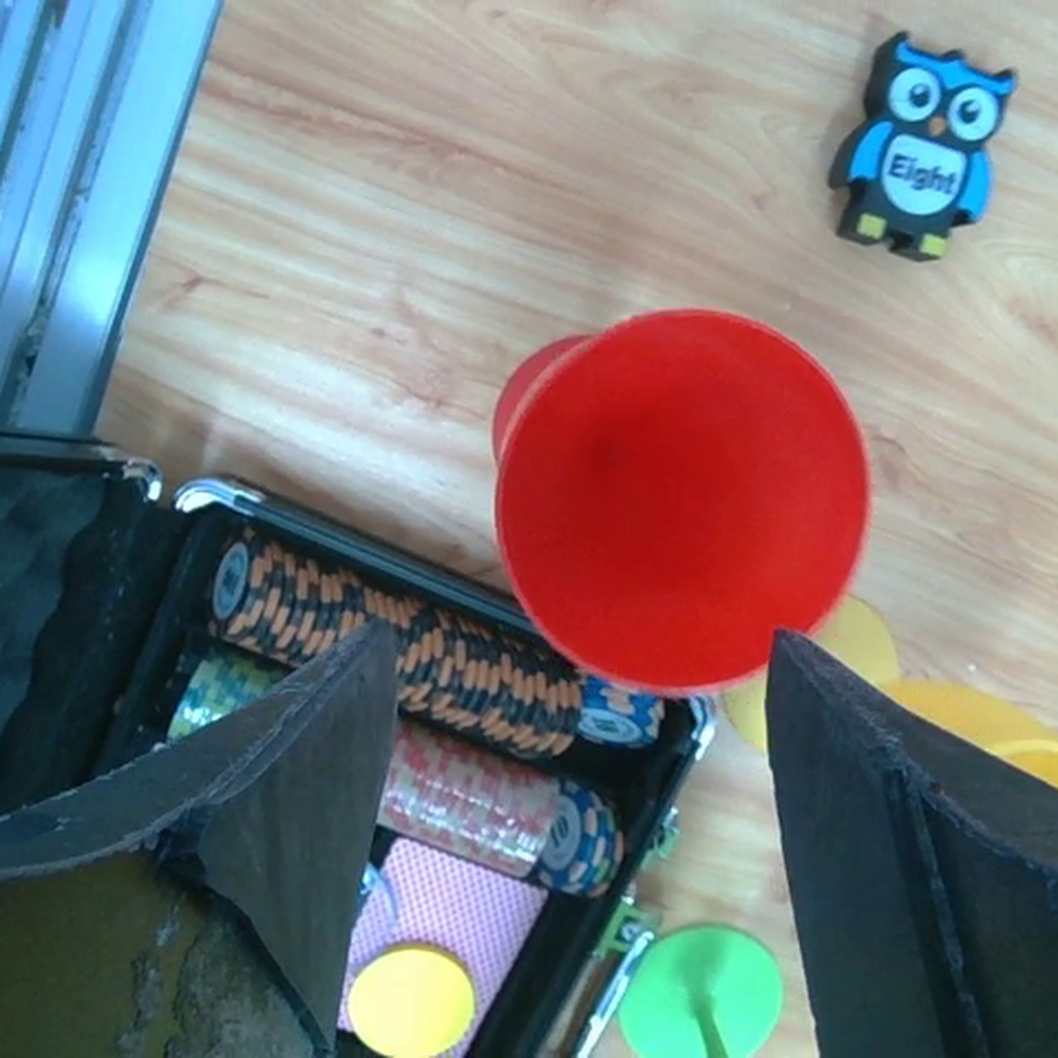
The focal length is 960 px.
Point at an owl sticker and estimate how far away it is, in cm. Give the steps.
Pixel: (911, 168)
Endpoints: (859, 130), (991, 174)
Apparent size = √((991 − 859)² + (174 − 130)²) = 139 px
True size ≈ 5.2 cm
Distance from the camera = focal length × true size ÷ apparent size = 960 × 5.2 ÷ 139 = 35.9 cm
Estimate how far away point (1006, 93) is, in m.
0.34
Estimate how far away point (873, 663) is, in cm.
39.5
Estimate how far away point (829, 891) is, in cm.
11.0
